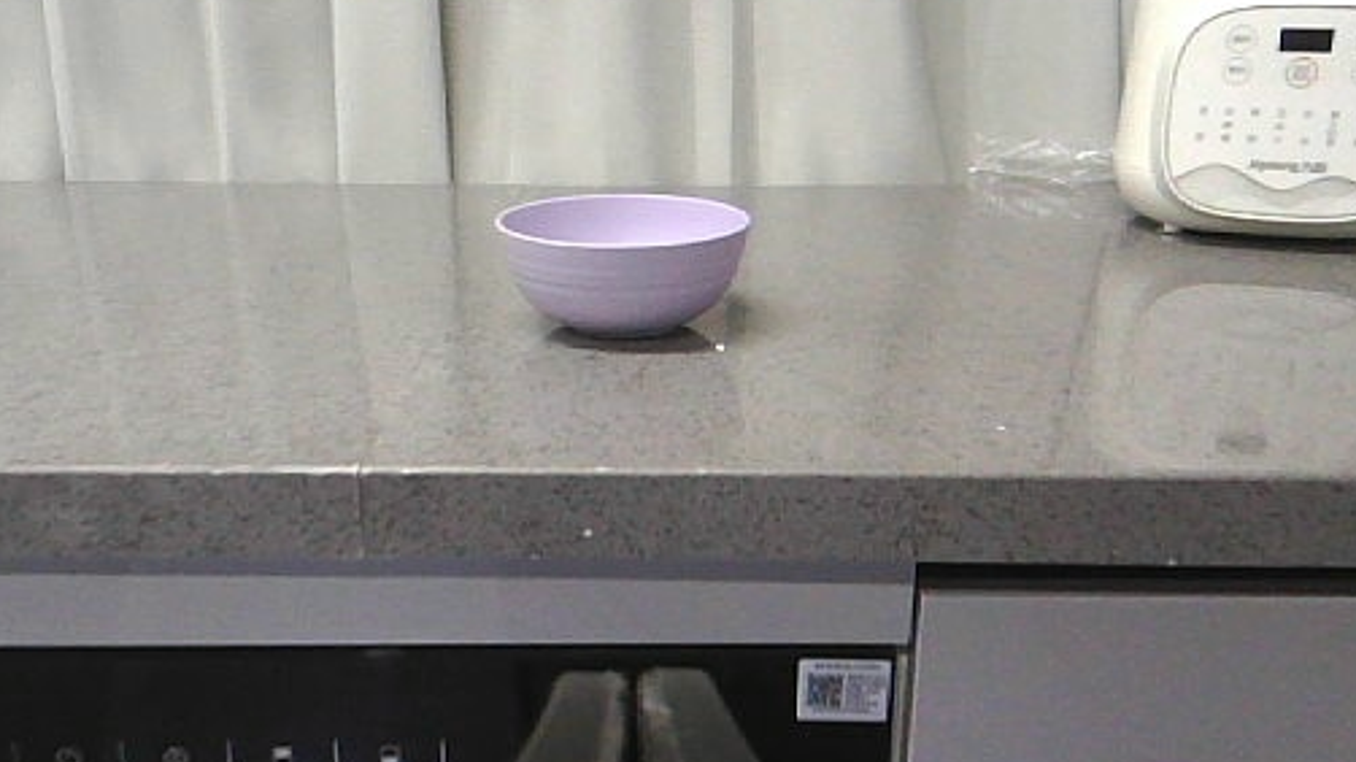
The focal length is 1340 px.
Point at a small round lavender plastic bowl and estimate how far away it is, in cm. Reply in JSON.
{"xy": [611, 263], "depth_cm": 64.6}
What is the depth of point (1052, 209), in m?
1.01
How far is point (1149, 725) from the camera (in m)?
0.57
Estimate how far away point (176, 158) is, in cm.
114.6
